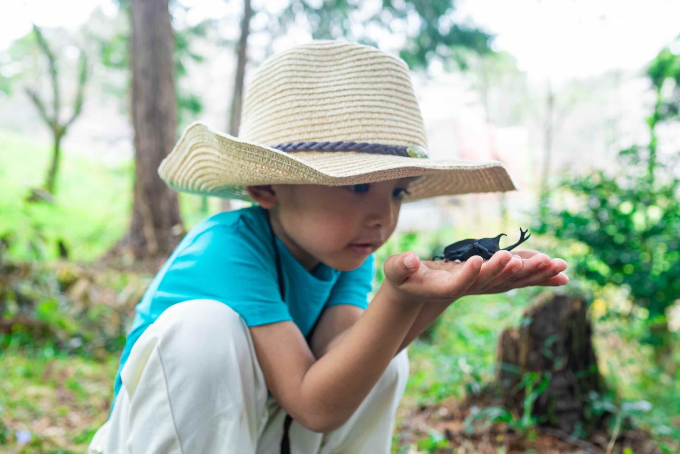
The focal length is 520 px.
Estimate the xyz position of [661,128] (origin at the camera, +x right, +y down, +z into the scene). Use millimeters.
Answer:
(2543, -774, 4048)

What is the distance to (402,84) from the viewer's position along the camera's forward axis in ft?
4.27

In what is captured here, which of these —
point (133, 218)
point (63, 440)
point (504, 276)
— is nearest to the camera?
point (504, 276)

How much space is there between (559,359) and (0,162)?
29.8 ft

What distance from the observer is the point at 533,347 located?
7.02 ft

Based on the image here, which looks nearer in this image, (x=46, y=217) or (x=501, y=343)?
(x=501, y=343)

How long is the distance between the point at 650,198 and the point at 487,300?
75.9 inches

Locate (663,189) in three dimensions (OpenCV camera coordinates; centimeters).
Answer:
(188, -21, 296)

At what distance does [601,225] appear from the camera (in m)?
2.91

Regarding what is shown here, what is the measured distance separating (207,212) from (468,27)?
4.70m

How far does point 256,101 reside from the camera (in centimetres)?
131

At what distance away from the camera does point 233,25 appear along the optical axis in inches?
305

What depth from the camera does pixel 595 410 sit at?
207 cm

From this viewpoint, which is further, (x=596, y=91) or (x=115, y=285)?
(x=596, y=91)

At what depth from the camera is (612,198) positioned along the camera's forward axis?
2956 millimetres

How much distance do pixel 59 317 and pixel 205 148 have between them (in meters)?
2.35

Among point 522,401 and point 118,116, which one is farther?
point 118,116

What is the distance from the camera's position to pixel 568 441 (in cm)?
200

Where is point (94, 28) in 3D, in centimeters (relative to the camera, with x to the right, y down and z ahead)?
(-487, -394, 1076)

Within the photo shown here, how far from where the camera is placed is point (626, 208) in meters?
2.92

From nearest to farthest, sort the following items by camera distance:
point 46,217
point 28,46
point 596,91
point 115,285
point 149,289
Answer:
point 149,289
point 115,285
point 46,217
point 28,46
point 596,91

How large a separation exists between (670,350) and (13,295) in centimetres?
410

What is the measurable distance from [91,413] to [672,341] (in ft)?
11.3
